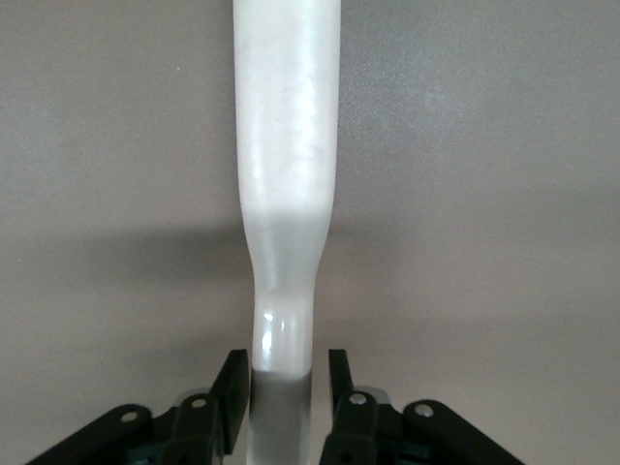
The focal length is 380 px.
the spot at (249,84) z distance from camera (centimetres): 14.3
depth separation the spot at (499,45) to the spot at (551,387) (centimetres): 3.0
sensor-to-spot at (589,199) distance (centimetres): 18.5
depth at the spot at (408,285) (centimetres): 19.4
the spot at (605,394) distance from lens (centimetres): 20.4
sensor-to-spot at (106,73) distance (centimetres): 17.7
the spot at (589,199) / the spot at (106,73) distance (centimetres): 24.4
